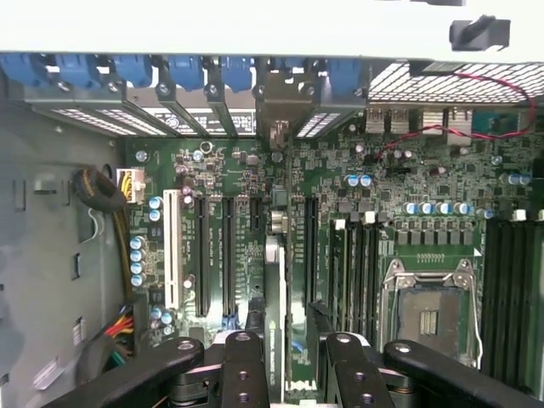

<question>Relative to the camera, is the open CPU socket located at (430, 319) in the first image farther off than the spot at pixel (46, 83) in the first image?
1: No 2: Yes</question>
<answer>2</answer>
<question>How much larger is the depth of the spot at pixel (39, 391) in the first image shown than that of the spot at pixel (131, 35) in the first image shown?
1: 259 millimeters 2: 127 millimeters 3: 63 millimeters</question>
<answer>3</answer>
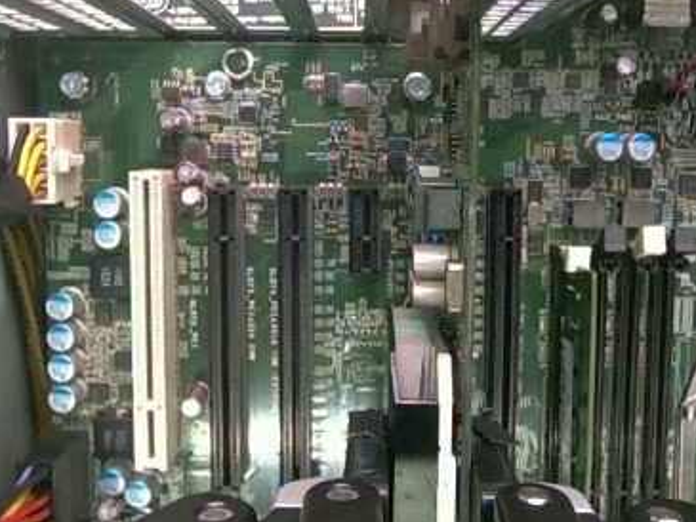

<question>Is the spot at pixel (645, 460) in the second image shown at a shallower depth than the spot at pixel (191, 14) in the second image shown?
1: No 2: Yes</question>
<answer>1</answer>
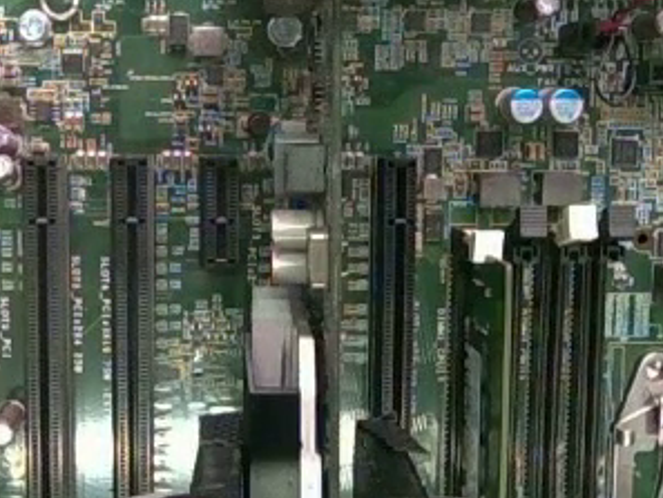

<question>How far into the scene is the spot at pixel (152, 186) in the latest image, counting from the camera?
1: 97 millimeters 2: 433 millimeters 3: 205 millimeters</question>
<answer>3</answer>
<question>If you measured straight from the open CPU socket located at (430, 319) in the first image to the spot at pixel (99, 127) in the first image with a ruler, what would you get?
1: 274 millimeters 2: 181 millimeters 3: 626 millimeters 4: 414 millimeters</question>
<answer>1</answer>
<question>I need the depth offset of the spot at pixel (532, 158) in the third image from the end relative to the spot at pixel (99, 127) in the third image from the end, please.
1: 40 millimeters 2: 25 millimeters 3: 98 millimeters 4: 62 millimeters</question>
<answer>4</answer>
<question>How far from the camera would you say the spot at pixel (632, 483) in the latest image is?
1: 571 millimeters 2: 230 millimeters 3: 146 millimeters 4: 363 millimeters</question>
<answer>2</answer>
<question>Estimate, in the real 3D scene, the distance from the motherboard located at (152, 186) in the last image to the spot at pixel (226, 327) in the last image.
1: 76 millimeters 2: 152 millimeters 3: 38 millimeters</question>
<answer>3</answer>
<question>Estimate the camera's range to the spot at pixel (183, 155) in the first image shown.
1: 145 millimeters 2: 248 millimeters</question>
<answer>2</answer>
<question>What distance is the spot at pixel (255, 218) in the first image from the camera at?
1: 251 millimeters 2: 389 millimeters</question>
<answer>1</answer>
